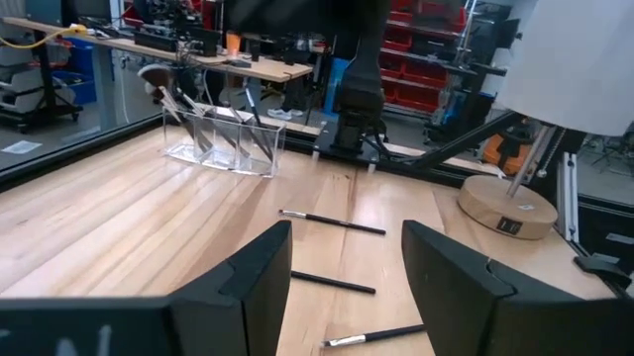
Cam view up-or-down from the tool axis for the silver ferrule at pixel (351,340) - Down
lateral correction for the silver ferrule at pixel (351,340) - 0.6 inches to the right
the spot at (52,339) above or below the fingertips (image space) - Below
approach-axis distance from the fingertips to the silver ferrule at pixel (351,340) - 4.1 inches
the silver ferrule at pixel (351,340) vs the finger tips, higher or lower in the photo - Lower
